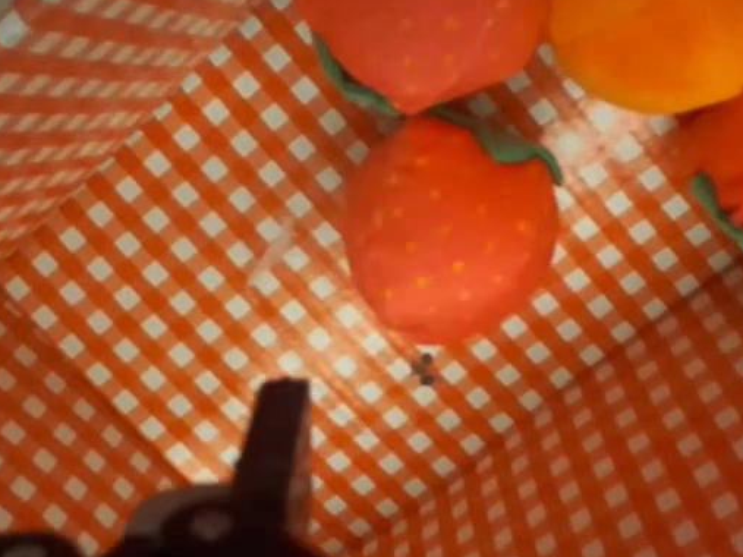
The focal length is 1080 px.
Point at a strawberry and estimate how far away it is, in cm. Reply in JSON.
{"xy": [450, 208], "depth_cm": 23.2}
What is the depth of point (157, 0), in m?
0.203
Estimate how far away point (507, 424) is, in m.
0.307
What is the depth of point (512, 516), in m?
0.280
